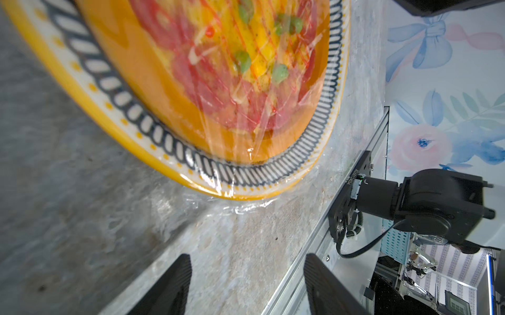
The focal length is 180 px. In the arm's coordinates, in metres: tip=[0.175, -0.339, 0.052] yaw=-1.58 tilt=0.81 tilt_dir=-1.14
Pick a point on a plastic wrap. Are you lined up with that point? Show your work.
Plastic wrap: pixel (221, 66)
Where the gripper would land, going straight down: (211, 231)
Offset right in the image: about 0.006 m
Offset up in the image: about 0.099 m
Image right, in the arm's axes = (cos(yaw), sin(yaw)) = (cos(-1.58), sin(-1.58)) = (-0.009, -1.000)
Image up, in the arm's axes = (-sin(yaw), cos(yaw)) = (1.000, -0.009)
Move = offset right * image right + offset up * image up = 0.006 * (-0.009, -1.000) + 0.099 * (1.000, -0.009) = (0.099, -0.007) m
Target = tip + move = (0.175, -0.339) + (0.099, -0.007) = (0.274, -0.346) m
Distance to move = sqrt(0.099^2 + (-0.007)^2) = 0.099 m
Lined up (within 0.02 m)? 0.099 >= 0.02, so no
